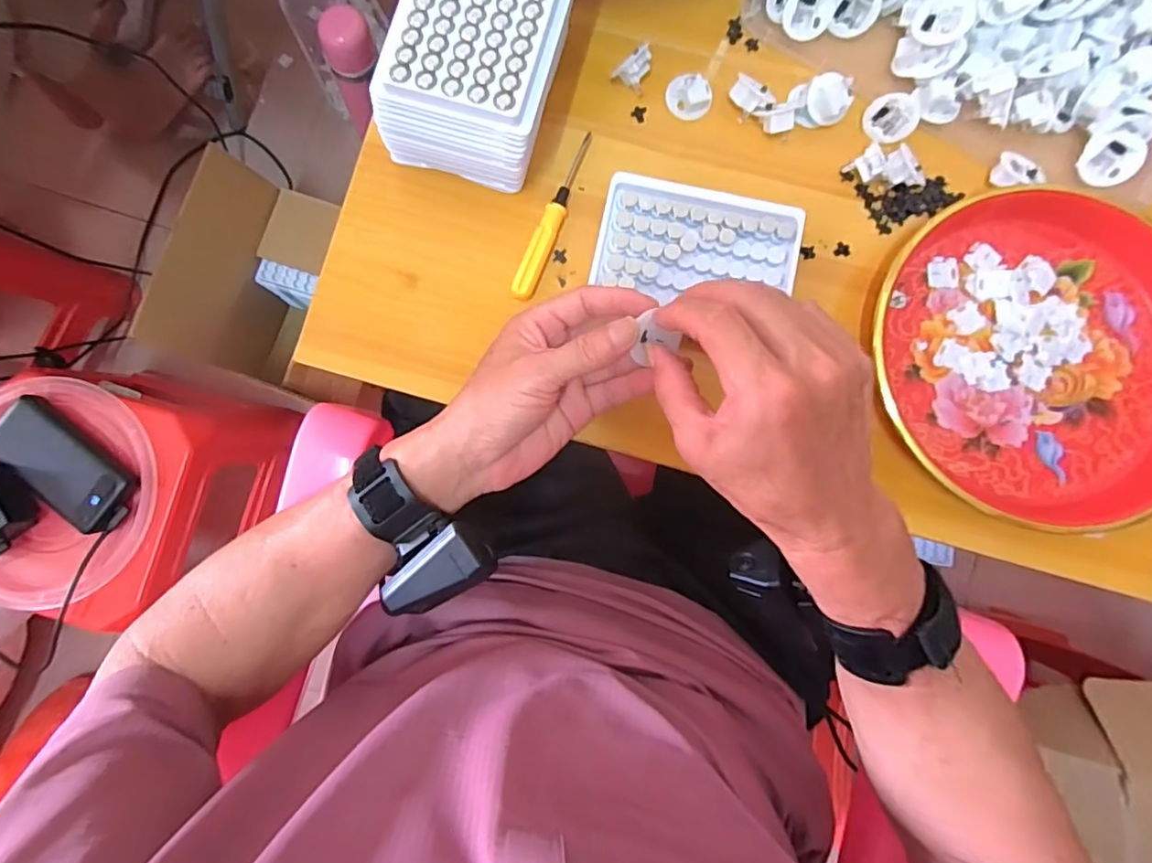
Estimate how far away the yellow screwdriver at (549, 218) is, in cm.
40.1
